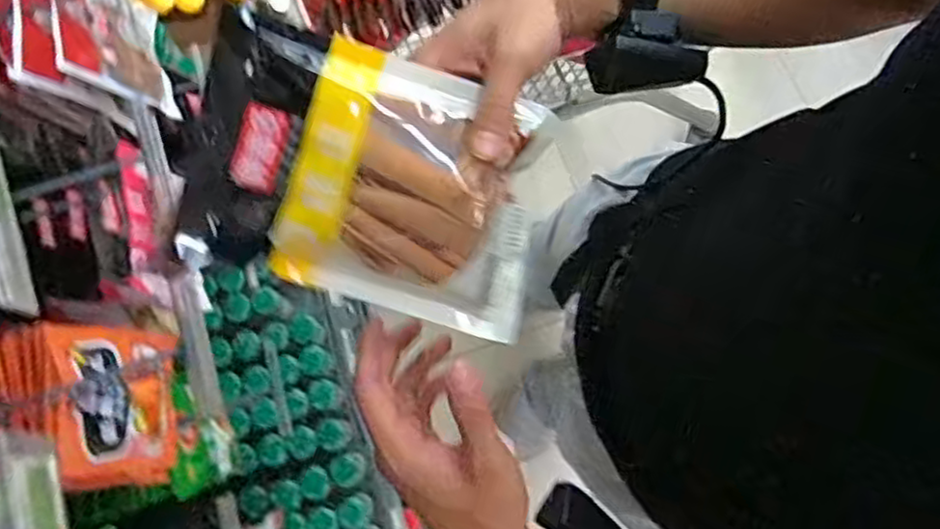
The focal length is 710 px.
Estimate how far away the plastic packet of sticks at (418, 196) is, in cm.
39.6
